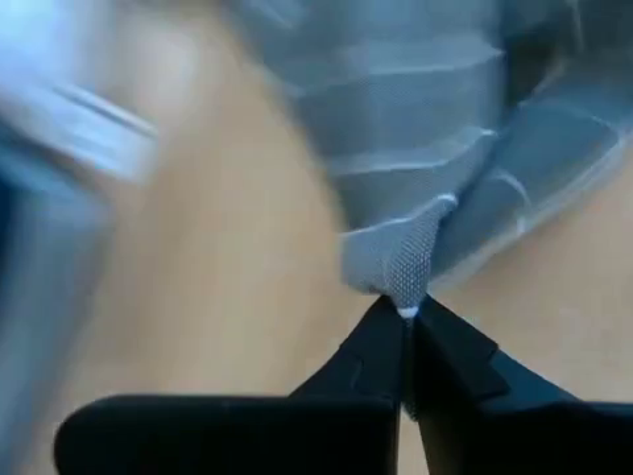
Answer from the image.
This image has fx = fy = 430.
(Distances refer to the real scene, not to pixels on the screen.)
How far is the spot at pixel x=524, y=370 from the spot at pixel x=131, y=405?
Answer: The real-world distance between the spot at pixel x=524, y=370 and the spot at pixel x=131, y=405 is approximately 5.5 centimeters.
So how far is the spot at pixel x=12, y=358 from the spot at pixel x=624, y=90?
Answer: In the real scene, the spot at pixel x=12, y=358 and the spot at pixel x=624, y=90 are separated by 29.8 centimeters, point to point.
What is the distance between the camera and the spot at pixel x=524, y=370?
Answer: The distance between the lens and the spot at pixel x=524, y=370 is 6.3 centimeters.
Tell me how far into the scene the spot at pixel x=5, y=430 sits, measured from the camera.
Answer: Along the camera's viewing axis, the spot at pixel x=5, y=430 is 25.1 centimeters out.
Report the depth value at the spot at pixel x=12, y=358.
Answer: From where the picture was taken, the spot at pixel x=12, y=358 is about 23.5 centimeters away.
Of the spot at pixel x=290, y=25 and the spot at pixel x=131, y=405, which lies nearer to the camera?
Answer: Of the spot at pixel x=290, y=25 and the spot at pixel x=131, y=405, the one in front from the camera's view is the spot at pixel x=131, y=405.
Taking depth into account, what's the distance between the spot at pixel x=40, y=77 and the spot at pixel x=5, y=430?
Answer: The spot at pixel x=40, y=77 and the spot at pixel x=5, y=430 sit about 19.7 centimeters from each other.
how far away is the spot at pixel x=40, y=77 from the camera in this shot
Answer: The spot at pixel x=40, y=77 is at a depth of 24.4 centimeters.
